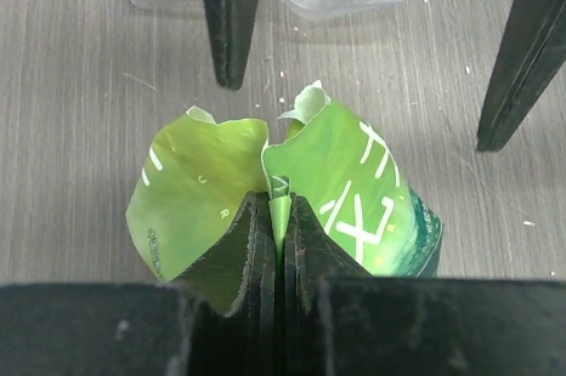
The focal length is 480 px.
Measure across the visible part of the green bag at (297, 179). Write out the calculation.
Physical span ~ 10.4 cm
Opposite edges: (138, 183), (404, 178)
Span in pixels = sqrt((404 - 138)**2 + (183 - 178)**2) = 266 px
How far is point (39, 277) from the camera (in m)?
0.317
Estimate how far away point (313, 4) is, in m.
0.383
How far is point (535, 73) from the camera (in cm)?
12.6
